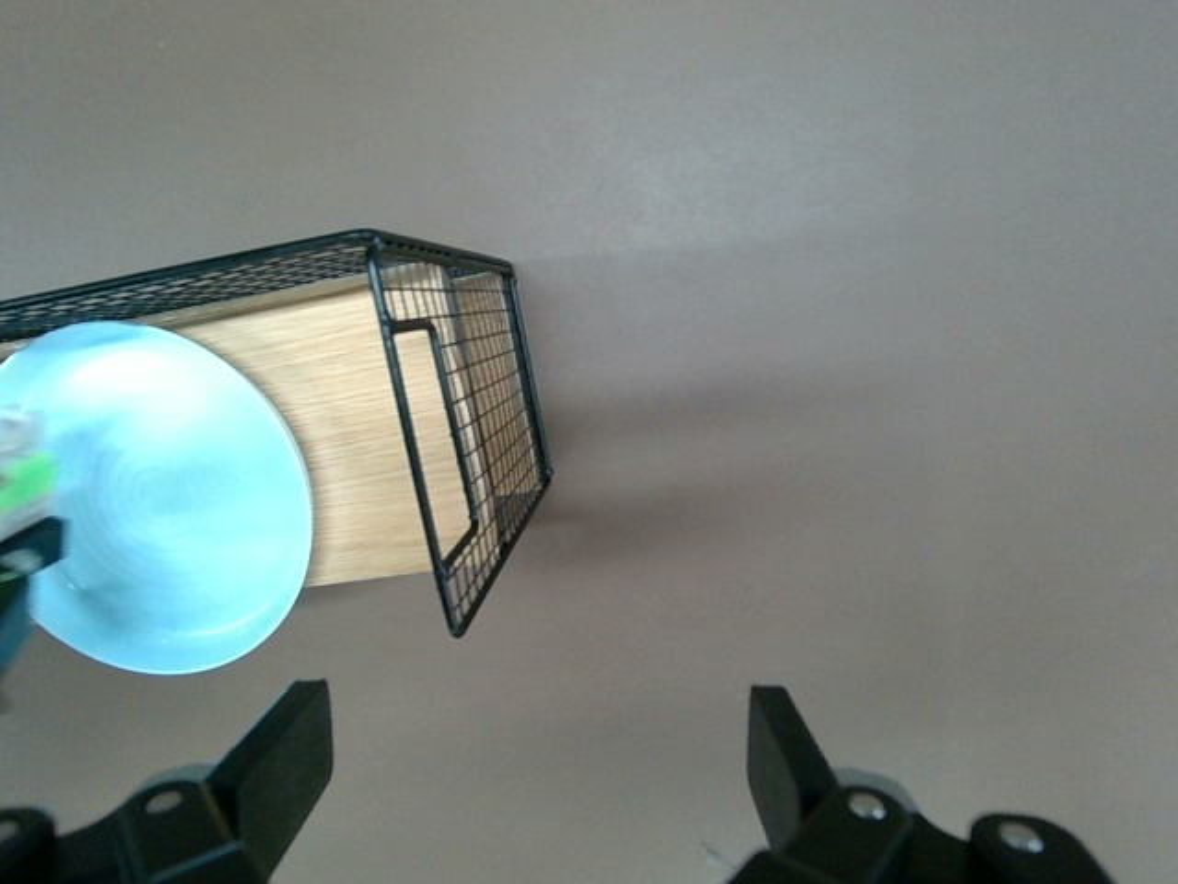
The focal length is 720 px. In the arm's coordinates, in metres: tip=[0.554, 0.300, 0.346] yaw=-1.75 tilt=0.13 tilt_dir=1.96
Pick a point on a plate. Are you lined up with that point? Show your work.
Plate: pixel (175, 507)
Spot straight below the gripper: (626, 437)
Error right in the picture ≈ -0.229 m
Error up in the picture ≈ -0.009 m
Picture right, in the arm's axes = (cos(yaw), sin(yaw)) = (cos(-1.75), sin(-1.75)) = (-0.178, -0.984)
Picture up, in the arm's axes = (-sin(yaw), cos(yaw)) = (0.984, -0.178)
Move = error right × picture right + error up × picture up = -0.229 × (-0.178, -0.984) + (-0.009) × (0.984, -0.178) = (0.032, 0.227) m
Target = tip + move = (0.554, 0.300) + (0.032, 0.227) = (0.586, 0.527) m
Distance to move = √(0.032² + 0.227²) = 0.229 m
Lined up (within 0.02 m)? 0.229 ≥ 0.02, so no
